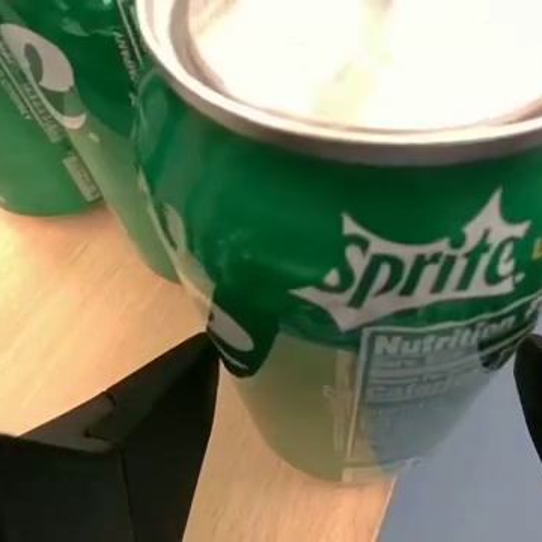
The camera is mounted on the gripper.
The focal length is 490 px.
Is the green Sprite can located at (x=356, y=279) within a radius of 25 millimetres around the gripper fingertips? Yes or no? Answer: no
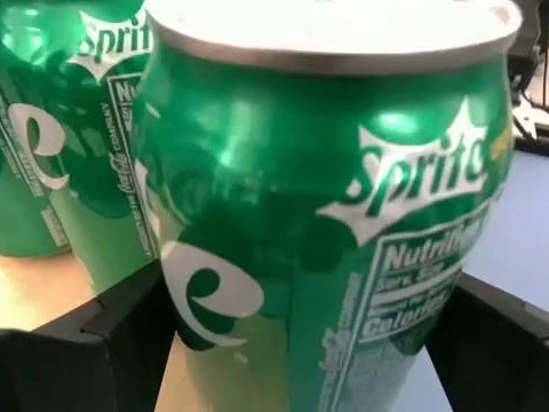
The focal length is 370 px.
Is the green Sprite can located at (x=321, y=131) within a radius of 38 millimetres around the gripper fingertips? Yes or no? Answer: no
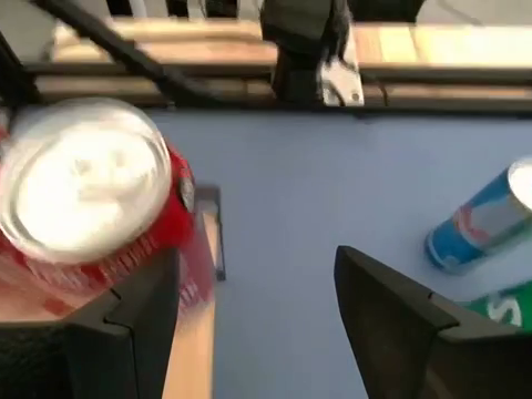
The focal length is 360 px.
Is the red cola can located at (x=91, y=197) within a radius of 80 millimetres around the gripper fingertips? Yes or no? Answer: yes
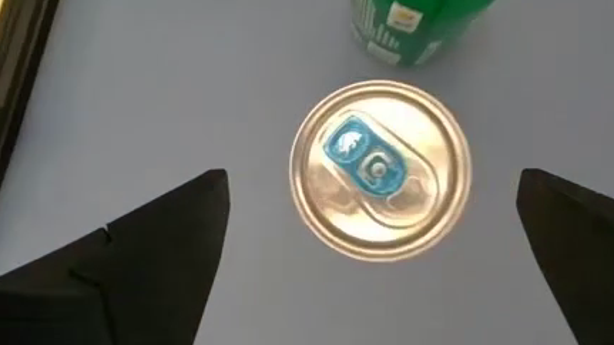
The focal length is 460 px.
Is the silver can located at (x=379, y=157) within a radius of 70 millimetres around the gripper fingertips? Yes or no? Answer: yes
